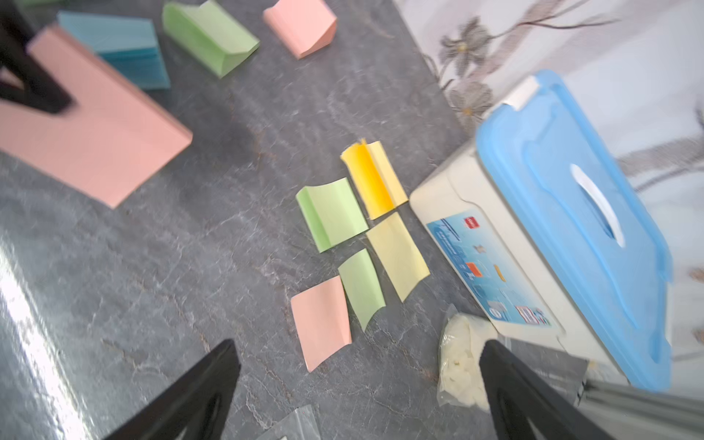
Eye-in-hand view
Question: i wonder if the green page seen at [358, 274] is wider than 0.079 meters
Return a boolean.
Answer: False

